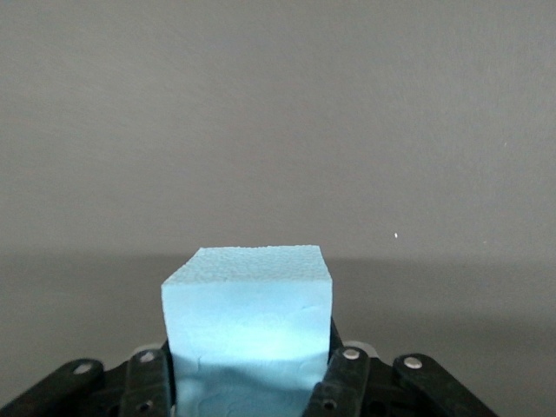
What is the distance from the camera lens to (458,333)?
0.900 feet

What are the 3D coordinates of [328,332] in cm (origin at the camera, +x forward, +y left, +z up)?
(11.8, -1.7, -4.2)

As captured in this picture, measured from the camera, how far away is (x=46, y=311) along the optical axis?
278mm

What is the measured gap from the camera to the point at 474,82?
25.3 cm

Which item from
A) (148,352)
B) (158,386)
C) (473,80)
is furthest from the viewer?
(473,80)

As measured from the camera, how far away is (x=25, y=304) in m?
0.278

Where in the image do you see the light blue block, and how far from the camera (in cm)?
[247,299], 11.5 cm

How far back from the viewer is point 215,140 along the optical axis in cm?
26.1

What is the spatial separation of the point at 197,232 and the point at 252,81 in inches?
4.92

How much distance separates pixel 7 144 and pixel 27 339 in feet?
0.529

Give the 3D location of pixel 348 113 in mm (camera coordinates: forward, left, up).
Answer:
(257, -52, 76)

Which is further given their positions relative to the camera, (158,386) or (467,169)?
(467,169)

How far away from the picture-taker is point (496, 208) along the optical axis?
0.263 meters

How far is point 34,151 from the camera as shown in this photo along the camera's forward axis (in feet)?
0.868

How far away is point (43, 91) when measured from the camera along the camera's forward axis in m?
0.260

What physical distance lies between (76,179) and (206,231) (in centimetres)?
11.2

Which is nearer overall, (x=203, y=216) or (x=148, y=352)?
(x=148, y=352)

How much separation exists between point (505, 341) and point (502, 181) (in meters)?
0.132
